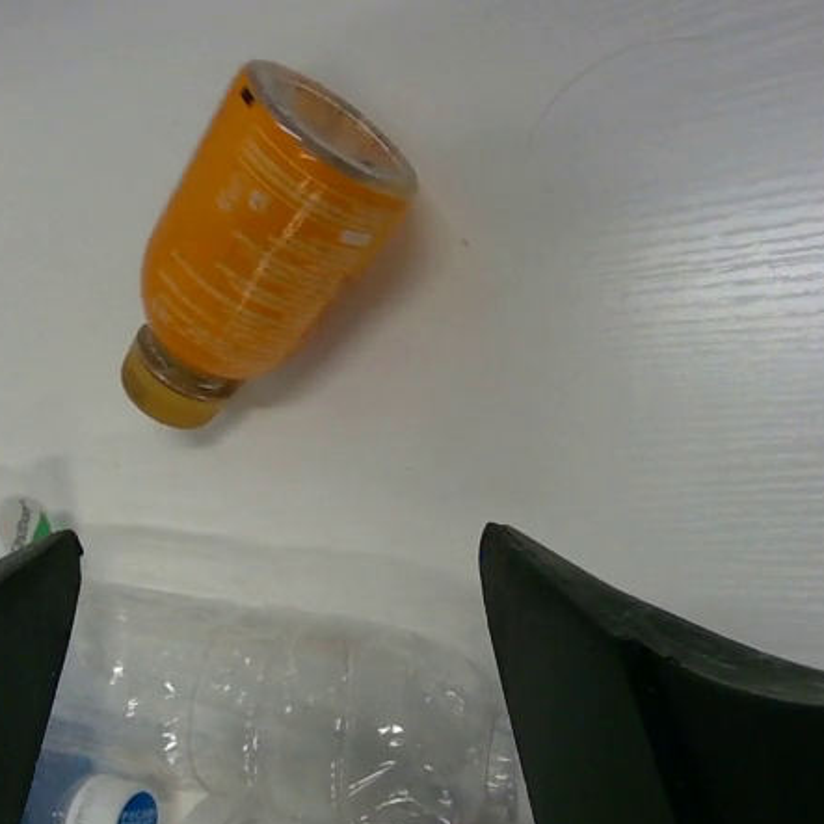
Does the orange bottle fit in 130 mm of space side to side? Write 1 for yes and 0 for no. 1
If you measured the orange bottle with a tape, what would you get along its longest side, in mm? 122
